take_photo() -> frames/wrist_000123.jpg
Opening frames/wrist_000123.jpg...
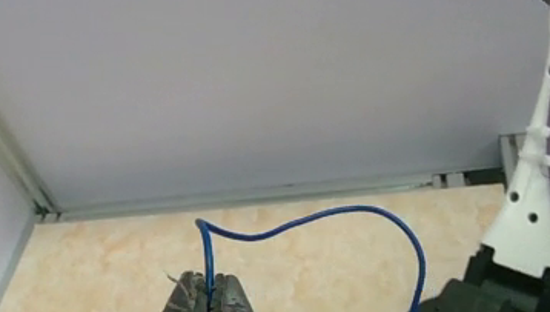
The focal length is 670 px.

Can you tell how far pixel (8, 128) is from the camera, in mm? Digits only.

1005

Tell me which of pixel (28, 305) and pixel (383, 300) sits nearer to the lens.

pixel (383, 300)

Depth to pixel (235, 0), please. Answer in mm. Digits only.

825

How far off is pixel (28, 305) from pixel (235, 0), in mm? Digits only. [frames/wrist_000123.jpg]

513

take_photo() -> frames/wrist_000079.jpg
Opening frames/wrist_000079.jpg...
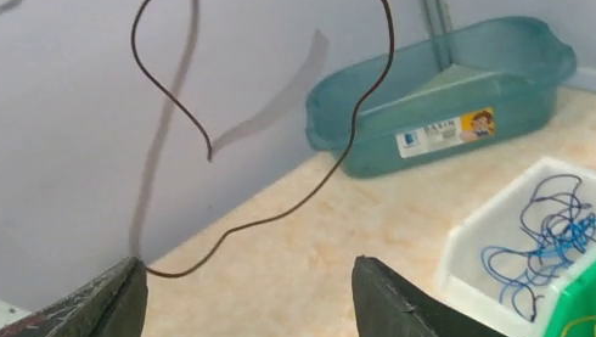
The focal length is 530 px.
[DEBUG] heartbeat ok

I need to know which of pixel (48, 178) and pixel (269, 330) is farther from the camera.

pixel (48, 178)

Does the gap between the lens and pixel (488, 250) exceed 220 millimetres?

yes

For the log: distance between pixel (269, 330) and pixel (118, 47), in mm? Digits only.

439

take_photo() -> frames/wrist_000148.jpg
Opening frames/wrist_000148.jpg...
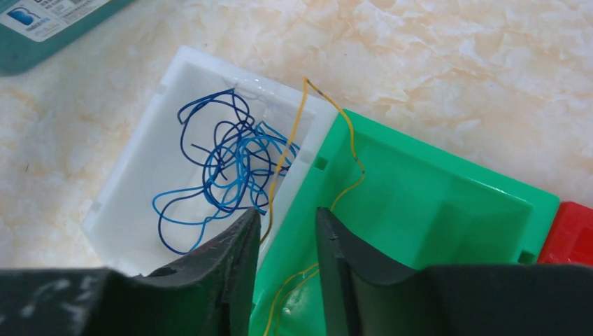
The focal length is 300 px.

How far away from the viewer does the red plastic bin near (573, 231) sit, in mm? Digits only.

141

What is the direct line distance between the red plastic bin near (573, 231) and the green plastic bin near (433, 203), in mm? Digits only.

90

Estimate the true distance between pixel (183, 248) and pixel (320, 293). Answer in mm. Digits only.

117

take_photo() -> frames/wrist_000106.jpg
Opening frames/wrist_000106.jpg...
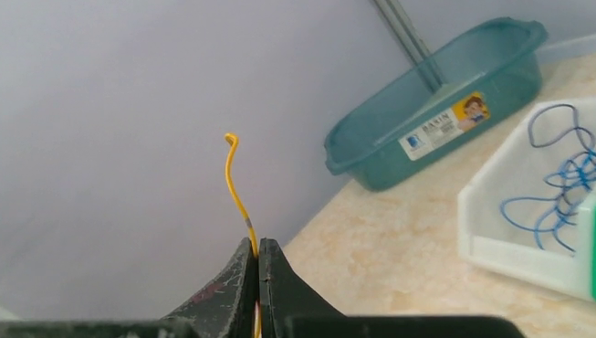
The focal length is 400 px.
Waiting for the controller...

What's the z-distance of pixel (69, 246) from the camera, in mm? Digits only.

638

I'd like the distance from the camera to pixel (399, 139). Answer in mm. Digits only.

602

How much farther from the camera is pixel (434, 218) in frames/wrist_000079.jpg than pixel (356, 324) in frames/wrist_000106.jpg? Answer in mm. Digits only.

629

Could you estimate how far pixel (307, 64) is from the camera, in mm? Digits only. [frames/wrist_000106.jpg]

797

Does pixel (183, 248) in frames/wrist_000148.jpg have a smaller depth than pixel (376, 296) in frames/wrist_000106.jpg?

yes

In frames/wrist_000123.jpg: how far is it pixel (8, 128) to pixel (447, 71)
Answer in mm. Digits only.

648

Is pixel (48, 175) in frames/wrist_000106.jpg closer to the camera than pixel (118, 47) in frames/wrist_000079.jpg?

yes

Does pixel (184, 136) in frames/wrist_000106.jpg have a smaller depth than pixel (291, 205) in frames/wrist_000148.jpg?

no

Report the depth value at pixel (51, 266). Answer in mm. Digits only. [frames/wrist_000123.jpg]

965

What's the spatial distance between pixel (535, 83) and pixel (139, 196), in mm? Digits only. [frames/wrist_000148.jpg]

312

